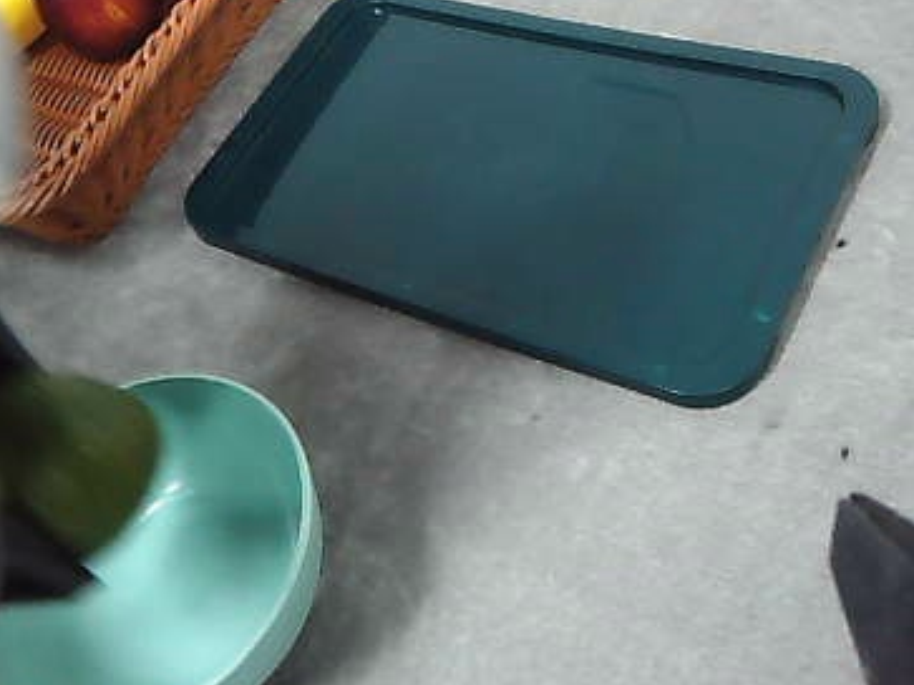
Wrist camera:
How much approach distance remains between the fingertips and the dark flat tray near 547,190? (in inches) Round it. Approx. 13 inches.
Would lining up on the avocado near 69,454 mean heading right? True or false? False.
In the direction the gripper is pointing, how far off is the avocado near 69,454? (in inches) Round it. Approx. 6 inches.
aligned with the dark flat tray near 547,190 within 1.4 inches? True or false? False.
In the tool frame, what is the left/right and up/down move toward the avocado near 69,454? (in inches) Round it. 4 inches left; 3 inches down.
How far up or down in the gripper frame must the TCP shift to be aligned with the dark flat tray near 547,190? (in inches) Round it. 3 inches down.
